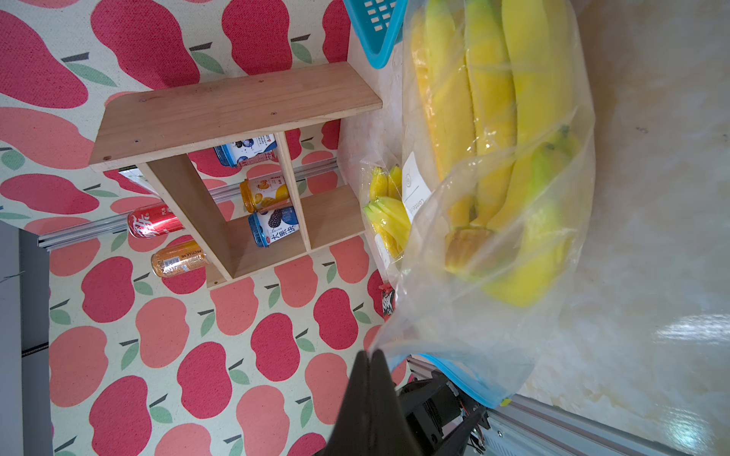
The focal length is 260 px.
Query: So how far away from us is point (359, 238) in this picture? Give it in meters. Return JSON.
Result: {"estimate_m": 1.002}
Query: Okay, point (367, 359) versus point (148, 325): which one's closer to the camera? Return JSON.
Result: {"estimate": "point (367, 359)"}
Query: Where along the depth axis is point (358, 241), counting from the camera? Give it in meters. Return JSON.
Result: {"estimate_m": 0.996}
